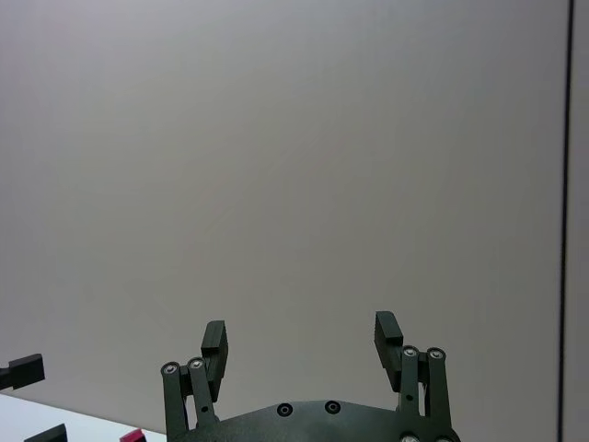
**Question:** How far apart are the surface at <343, 219> and the surface at <43, 182> in real space, point to point? Roughly is fine. Don't use digits.
**Answer:** forty-three centimetres

**Question:** From the camera's viewpoint, is the surface at <43, 182> closer in than the surface at <343, 219>?
**Answer:** no

**Question:** Checking: how far is the surface at <51, 397> from my camera right now? Roughly is fine. Don't use digits.
**Answer:** fifty-three centimetres

**Question:** Tell me the distance from the camera to the surface at <450, 226>. Roughly is fine. Don't use digits.
**Answer:** thirty-four centimetres

**Question:** How far is the surface at <557, 92> from where the picture was taken? Roughly is fine. Don't use digits.
**Answer:** thirty-one centimetres

**Question:** Need depth of the surface at <527, 249> from the camera. Roughly is fine. Don't use digits.
**Answer:** thirty-two centimetres

**Question:** Depth of the surface at <497, 178> from the viewer? Roughly is fine. Don't use digits.
**Answer:** thirty-three centimetres

